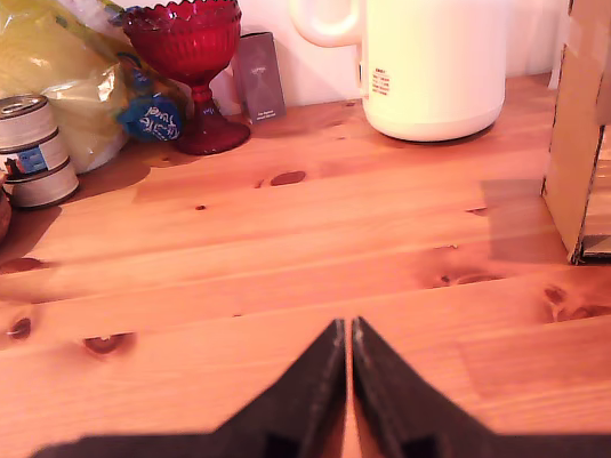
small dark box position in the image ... (x=258, y=74)
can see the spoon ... no
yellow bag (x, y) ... (x=25, y=55)
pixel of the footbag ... not in this picture
